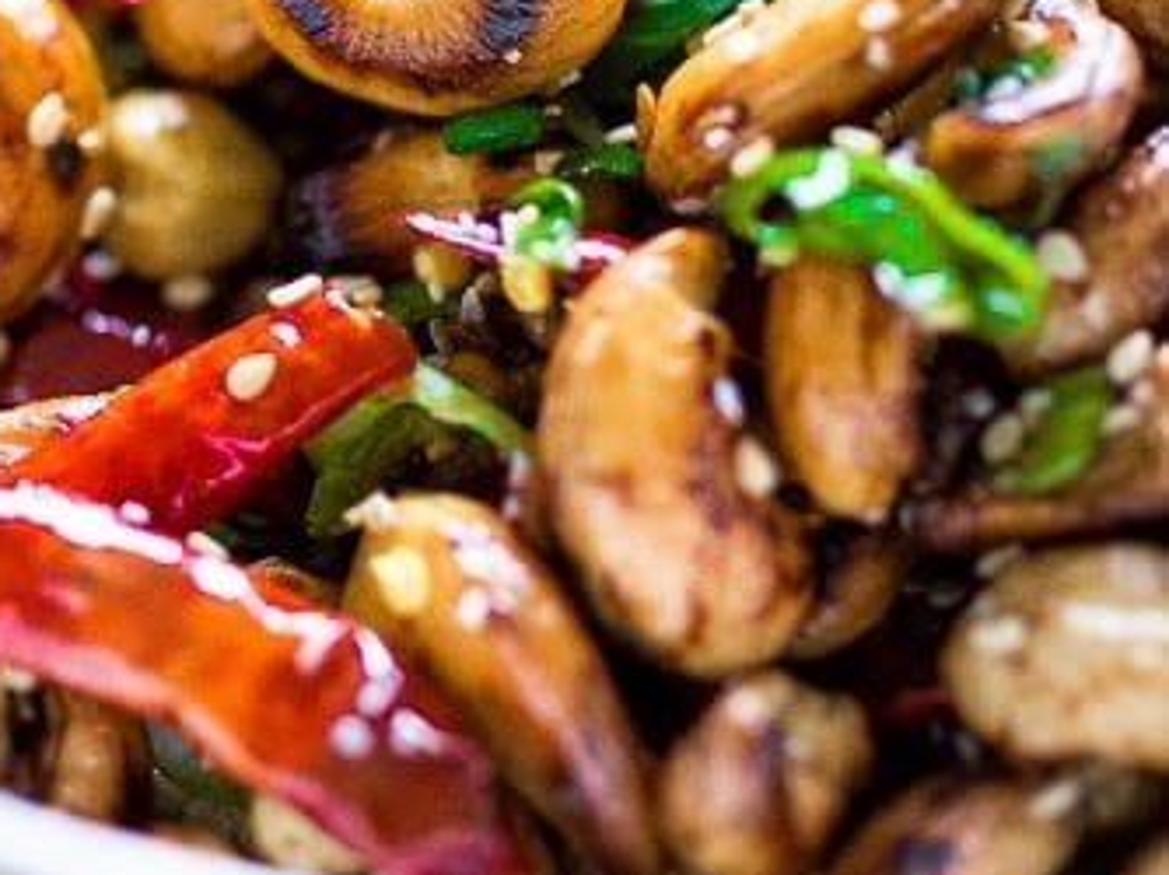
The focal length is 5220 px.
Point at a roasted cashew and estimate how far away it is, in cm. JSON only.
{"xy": [670, 467], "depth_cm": 31.0}
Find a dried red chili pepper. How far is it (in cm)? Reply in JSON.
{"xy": [208, 670], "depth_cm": 31.4}
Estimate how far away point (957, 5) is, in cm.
32.5
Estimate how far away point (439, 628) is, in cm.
31.2
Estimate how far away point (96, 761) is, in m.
0.322
